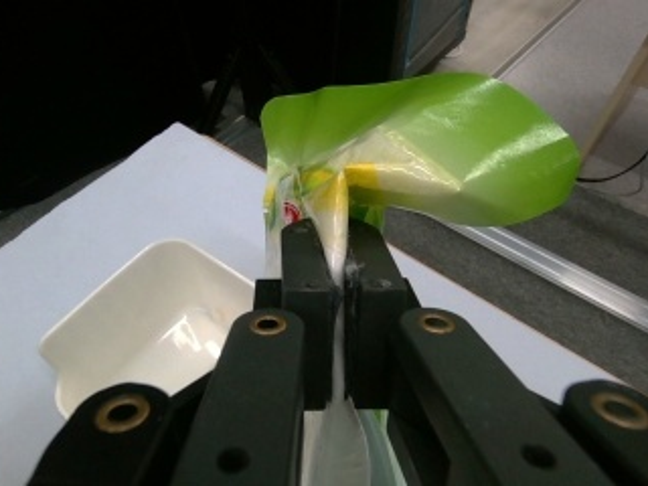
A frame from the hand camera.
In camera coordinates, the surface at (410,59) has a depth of 1.553m.
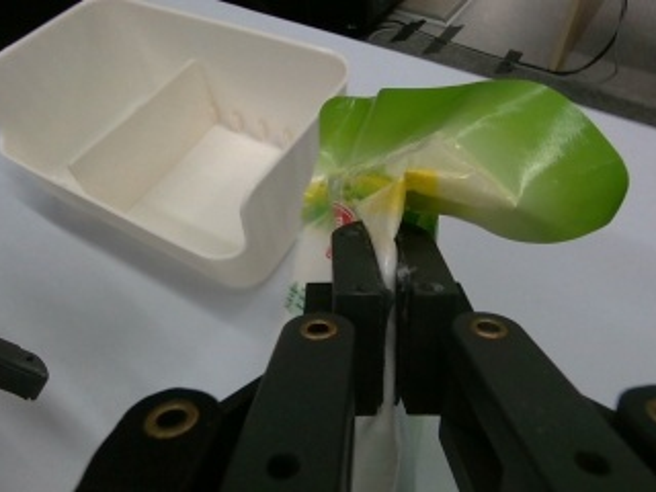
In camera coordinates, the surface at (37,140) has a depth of 0.350m.
